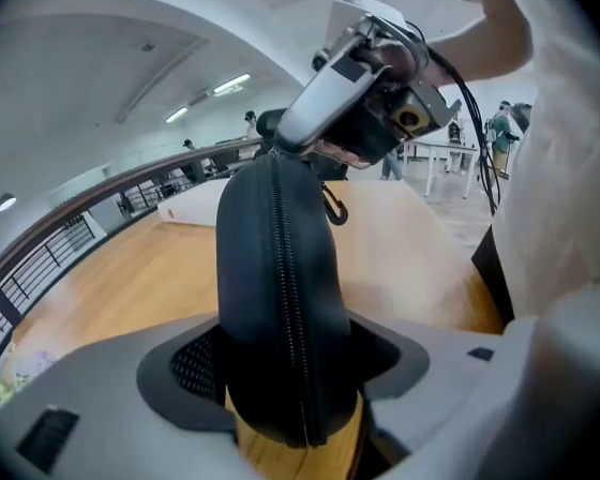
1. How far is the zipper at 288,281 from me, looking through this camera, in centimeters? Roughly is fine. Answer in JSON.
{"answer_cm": 8}
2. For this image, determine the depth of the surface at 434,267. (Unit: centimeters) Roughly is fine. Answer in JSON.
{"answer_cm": 17}
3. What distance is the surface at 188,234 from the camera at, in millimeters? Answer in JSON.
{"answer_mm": 332}
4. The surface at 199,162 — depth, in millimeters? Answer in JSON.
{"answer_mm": 915}
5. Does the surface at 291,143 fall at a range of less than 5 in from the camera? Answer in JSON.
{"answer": true}
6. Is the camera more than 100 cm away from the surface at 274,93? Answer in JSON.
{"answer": true}
